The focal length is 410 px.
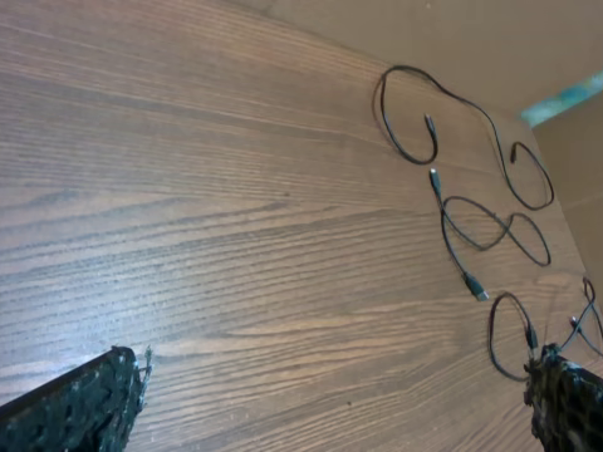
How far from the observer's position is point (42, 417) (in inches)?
2.79

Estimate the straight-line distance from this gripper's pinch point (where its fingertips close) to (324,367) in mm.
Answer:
308

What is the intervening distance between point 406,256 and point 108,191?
338 millimetres

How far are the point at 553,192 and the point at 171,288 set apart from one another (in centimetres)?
86.5

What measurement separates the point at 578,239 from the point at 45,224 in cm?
96.3

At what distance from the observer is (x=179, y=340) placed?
12.69 inches

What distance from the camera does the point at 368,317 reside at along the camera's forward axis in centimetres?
43.8

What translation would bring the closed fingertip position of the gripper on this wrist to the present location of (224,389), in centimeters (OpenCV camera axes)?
(-6.9, 9.6, 23.4)

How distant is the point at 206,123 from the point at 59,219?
0.159 meters

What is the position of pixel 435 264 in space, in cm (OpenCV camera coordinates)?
(18.1, 5.2, 53.7)

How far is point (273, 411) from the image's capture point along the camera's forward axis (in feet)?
1.126

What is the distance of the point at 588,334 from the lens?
0.733 metres

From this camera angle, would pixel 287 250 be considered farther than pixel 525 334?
No

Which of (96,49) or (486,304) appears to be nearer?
(96,49)

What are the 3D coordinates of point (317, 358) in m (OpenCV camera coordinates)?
(0.016, 0.125, 0.385)

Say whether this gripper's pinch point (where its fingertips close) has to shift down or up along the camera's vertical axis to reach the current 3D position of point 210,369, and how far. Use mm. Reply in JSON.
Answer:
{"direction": "down", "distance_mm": 79}

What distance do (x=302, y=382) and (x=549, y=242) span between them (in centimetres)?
64.8

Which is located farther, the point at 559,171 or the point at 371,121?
the point at 559,171

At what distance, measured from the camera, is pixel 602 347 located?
0.750 m

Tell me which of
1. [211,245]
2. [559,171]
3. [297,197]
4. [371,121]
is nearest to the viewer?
[211,245]

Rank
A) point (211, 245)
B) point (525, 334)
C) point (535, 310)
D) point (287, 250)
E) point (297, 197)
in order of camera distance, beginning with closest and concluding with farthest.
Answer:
point (211, 245)
point (287, 250)
point (297, 197)
point (525, 334)
point (535, 310)

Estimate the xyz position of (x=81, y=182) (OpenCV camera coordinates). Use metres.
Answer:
(-0.165, -0.033, 0.324)

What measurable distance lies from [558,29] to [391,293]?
1.786 ft

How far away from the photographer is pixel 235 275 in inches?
14.50

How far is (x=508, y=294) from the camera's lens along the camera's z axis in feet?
2.020

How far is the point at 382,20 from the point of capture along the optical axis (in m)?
0.556

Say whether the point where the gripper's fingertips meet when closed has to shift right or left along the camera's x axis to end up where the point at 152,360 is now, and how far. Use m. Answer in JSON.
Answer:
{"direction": "left", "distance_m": 0.116}
